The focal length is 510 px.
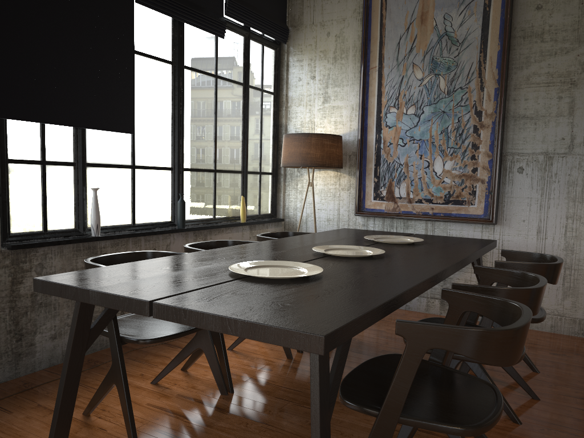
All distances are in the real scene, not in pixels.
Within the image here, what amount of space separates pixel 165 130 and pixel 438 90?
3.03 meters

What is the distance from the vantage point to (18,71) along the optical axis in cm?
360

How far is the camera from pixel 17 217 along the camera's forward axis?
148 inches

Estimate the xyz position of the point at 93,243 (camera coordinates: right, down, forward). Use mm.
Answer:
(-1667, 66, 4239)

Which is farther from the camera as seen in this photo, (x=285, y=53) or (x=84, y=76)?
(x=285, y=53)

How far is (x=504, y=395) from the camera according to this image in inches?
145

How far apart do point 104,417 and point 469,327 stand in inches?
94.1

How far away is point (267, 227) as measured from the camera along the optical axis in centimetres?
654

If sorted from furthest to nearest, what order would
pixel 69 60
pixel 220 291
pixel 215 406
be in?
pixel 69 60 > pixel 215 406 > pixel 220 291

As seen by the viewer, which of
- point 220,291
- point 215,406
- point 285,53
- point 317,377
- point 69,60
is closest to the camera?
point 317,377

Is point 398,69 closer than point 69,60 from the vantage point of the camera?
No

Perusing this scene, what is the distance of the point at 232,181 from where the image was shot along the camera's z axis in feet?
19.7

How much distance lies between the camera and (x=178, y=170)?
16.9ft

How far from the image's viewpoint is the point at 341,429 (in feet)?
10.2

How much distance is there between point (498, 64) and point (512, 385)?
10.9 ft

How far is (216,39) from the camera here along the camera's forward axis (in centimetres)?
553

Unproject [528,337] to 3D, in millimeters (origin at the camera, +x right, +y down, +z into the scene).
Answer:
(2408, 1037, 5136)

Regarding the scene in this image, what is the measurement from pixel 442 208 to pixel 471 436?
405cm

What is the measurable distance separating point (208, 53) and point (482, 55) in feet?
9.62

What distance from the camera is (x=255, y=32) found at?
6.13m

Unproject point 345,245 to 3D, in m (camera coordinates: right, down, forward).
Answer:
(0.42, 0.08, 3.93)

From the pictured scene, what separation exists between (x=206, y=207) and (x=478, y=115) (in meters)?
3.13

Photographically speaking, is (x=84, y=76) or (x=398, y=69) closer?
(x=84, y=76)
